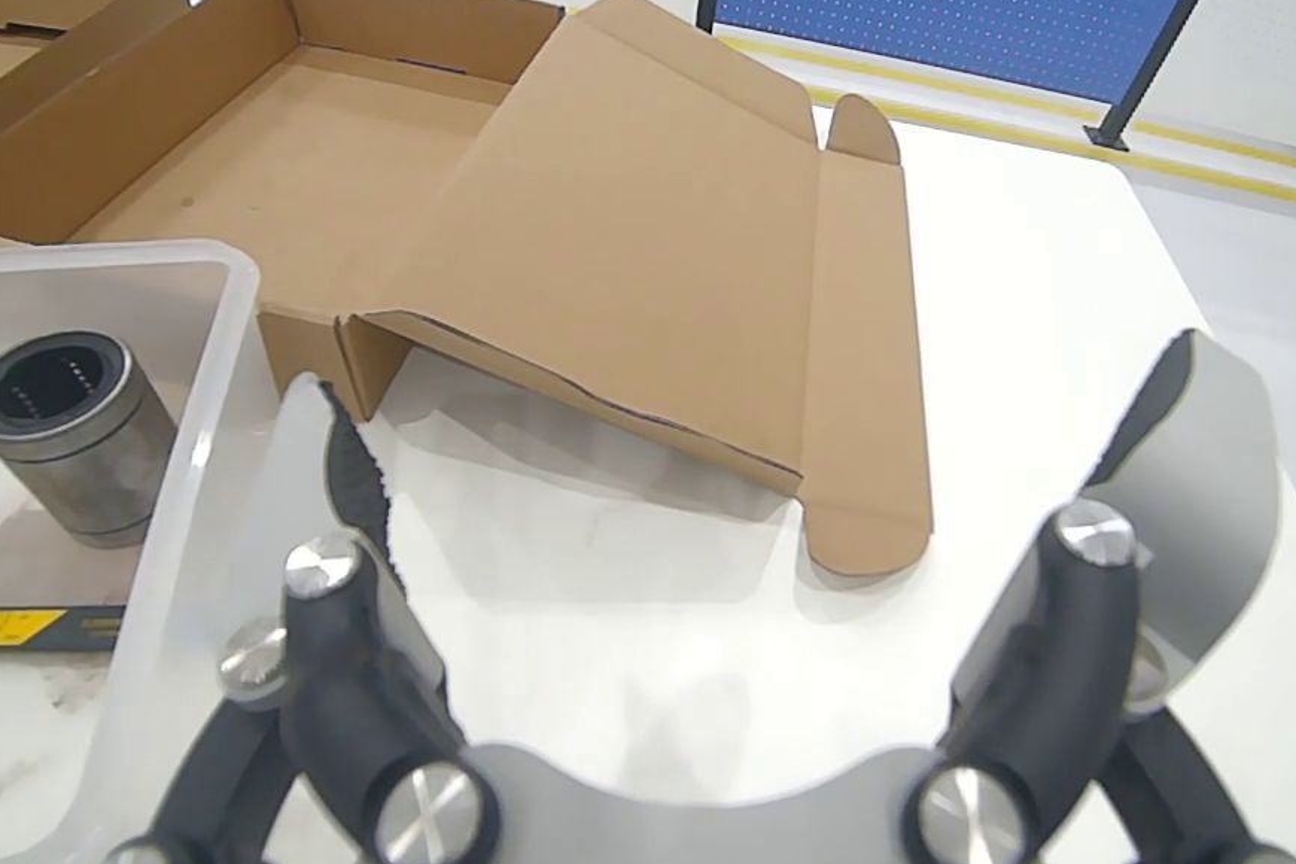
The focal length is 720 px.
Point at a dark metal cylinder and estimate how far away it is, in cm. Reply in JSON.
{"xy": [70, 413], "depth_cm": 22.3}
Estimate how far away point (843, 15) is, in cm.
226.7
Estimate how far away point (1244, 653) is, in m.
0.31
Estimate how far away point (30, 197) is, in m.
0.34
